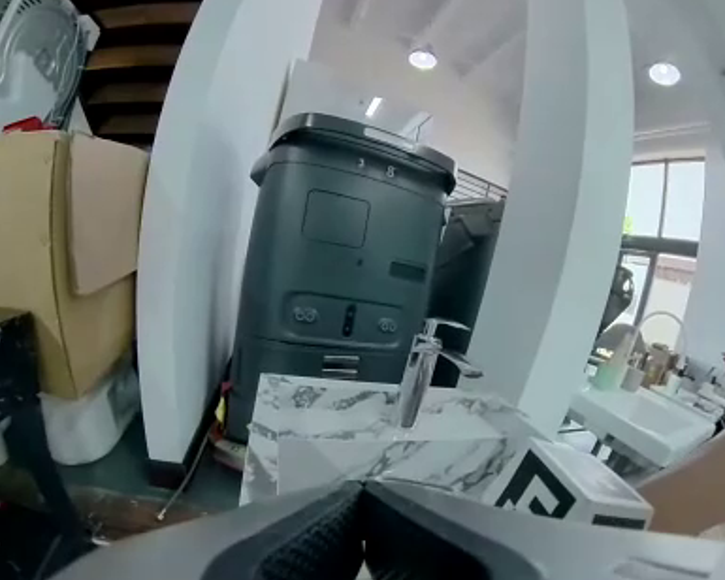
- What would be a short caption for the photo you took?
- Cluttered room with a marbled sink
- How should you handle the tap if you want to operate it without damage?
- Move its lever gently
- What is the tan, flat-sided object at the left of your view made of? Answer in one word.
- Cardboard
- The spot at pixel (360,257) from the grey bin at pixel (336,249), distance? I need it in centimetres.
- 6.6 centimetres
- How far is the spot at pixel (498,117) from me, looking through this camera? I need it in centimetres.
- 427.0 centimetres
